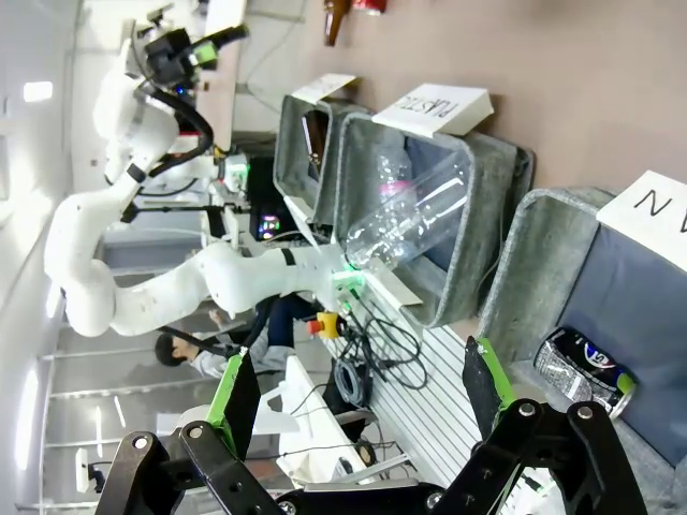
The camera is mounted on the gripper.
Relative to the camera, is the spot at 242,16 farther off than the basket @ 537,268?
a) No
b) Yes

b

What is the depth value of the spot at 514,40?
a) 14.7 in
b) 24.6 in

a

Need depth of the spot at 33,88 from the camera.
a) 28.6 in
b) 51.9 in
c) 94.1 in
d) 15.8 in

c

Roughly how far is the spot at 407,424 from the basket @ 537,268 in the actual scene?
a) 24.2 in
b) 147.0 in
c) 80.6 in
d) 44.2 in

a

